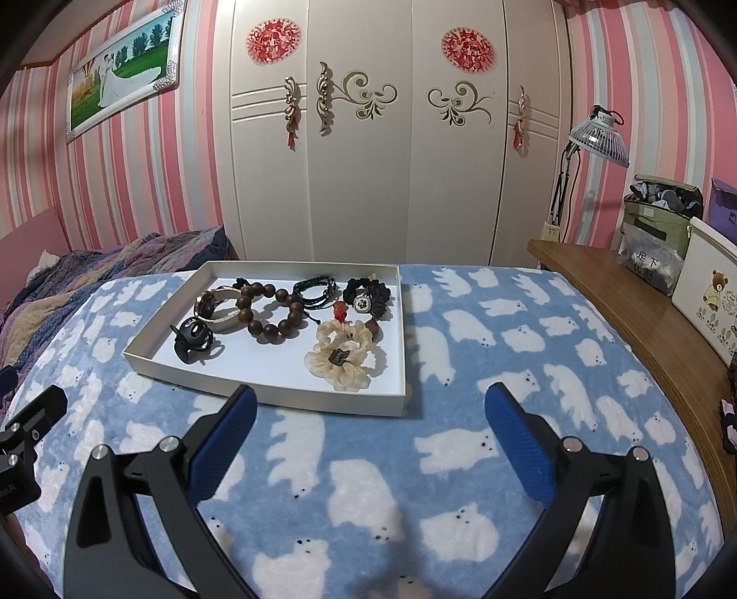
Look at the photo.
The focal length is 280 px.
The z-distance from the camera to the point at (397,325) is 13.8 inches.
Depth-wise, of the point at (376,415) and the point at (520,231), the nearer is the point at (376,415).
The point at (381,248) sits 46.5 inches from the camera.
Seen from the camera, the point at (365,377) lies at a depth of 10.9 inches.
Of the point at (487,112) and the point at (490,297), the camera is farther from the point at (487,112).
